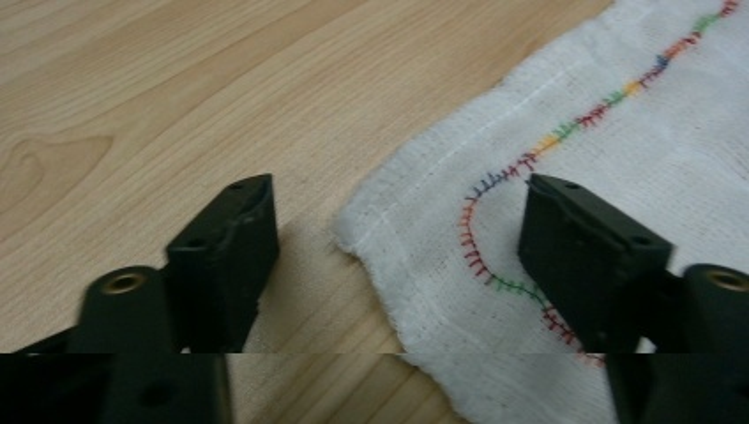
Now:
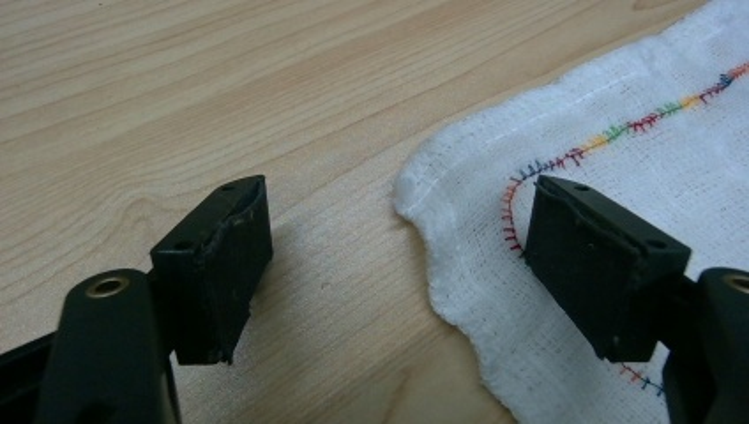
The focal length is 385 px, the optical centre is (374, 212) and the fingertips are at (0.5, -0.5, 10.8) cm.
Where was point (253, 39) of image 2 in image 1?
out of view
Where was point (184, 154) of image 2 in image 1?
[64, 96]
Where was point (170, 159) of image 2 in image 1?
[50, 103]
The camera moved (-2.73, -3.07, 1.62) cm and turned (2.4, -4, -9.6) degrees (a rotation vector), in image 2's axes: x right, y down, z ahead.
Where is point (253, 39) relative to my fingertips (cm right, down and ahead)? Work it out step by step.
Same point in image 1: out of view, so can't triangulate
Depth by eye ≈ 14.0 cm
Right of the camera = (x - centre x) * depth / focal length = (253 - 374) * 14.0 / 385 = -4.4 cm
Down from the camera = (y - centre y) * depth / focal length = (39 - 212) * 14.0 / 385 = -6.3 cm
From the fingertips = (right, down, depth) - fingertips = (-4.4, -6.3, 14.0) - (0.5, -0.5, 10.8) = (-4.9, -5.8, 3.2) cm
Is that point where the fingertips would close? no
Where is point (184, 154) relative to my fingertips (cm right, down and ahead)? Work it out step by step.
Same point in image 1: (64, 96)
Lens distortion: small
Corrected for the turn = (64, 96) rotated by (-2.4, 4, 9.6) degrees = (130, 74)
Shift in y = 74 - 154 = -80 px
Pixels from centre = 74 - 212 = -138 px
Depth = (focal length * move down - pixels from centre * move ahead) / shift = (385 * (-3.07) - (-138) * 1.62) / (-80) = (-1181.95 - (-223.56)) / (-80) = -958.39 / (-80) = 12.0 cm
Right of the camera = (x - centre x) * depth / focal length = (184 - 374) * 12.0 / 385 = -5.9 cm
Down from the camera = (y - centre y) * depth / focal length = (154 - 212) * 12.0 / 385 = -1.8 cm
From the fingertips = (right, down, depth) - fingertips = (-5.9, -1.8, 12.0) - (0.5, -0.5, 10.8) = (-6.4, -1.3, 1.2) cm
Is that point where the fingertips would close? no
